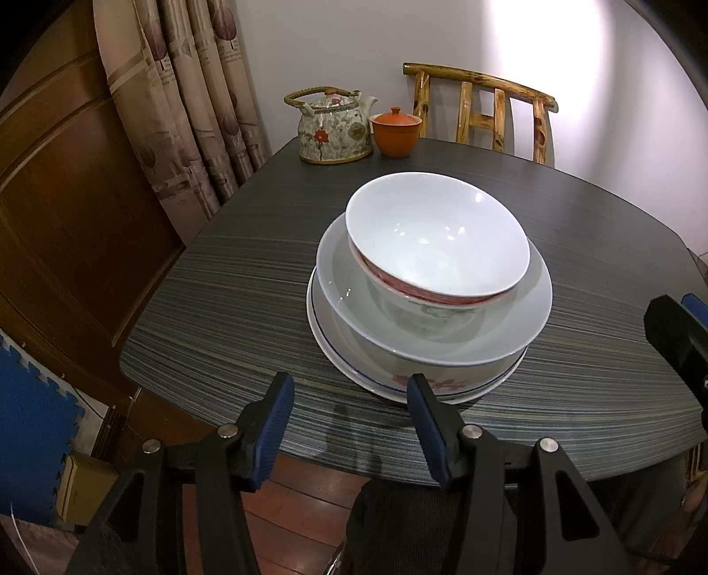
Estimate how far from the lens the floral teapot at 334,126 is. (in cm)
The camera is 35.6cm from the floral teapot at 334,126.
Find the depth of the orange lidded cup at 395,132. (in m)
The camera is 0.360m from the orange lidded cup at 395,132.
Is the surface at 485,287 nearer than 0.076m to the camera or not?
No.
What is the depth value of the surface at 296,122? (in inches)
Estimated at 27.3in.
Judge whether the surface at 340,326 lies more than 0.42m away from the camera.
No.
